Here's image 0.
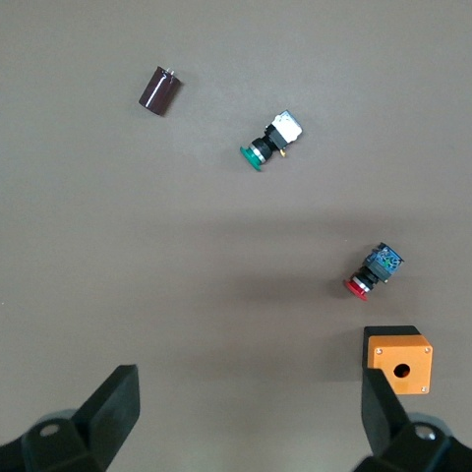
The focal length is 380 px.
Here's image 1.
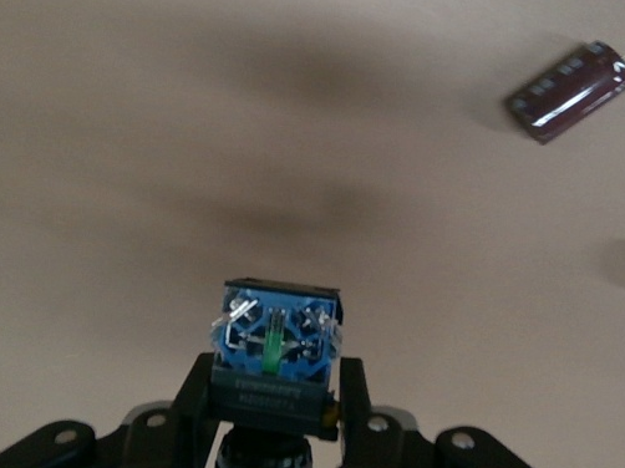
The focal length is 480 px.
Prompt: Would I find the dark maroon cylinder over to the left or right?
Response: Right.

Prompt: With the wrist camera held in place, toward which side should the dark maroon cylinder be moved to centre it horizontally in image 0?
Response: Right.

